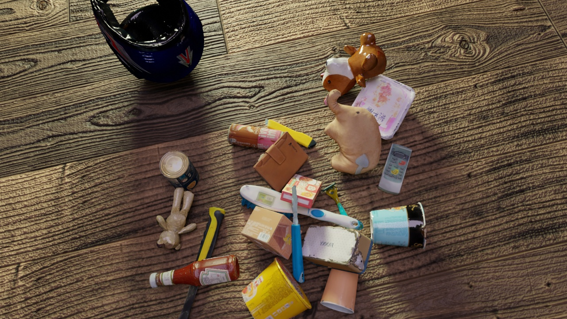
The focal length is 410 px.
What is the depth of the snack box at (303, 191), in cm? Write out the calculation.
Opposite edges: (284, 187), (315, 198)
Actual size ~ 8.2 cm
Size in pixels = sqrt((315 - 284)**2 + (198 - 187)**2) = 33 px
Depth = focal length * actual size / size in pixels = 410 * 8.2 / 33 = 101.9 cm
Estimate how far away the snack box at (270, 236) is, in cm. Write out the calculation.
Opposite edges: (241, 230), (291, 252)
Actual size ~ 12.9 cm
Size in pixels = sqrt((291 - 241)**2 + (252 - 230)**2) = 55 px
Depth = focal length * actual size / size in pixels = 410 * 12.9 / 55 = 96.2 cm
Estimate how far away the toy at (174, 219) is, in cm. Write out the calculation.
Opposite edges: (176, 188), (177, 250)
Actual size ~ 15.6 cm
Size in pixels = sqrt((177 - 176)**2 + (250 - 188)**2) = 62 px
Depth = focal length * actual size / size in pixels = 410 * 15.6 / 62 = 103.2 cm
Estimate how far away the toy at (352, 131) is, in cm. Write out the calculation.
Opposite edges: (336, 89), (352, 174)
Actual size ~ 22.0 cm
Size in pixels = sqrt((352 - 336)**2 + (174 - 89)**2) = 86 px
Depth = focal length * actual size / size in pixels = 410 * 22.0 / 86 = 104.9 cm
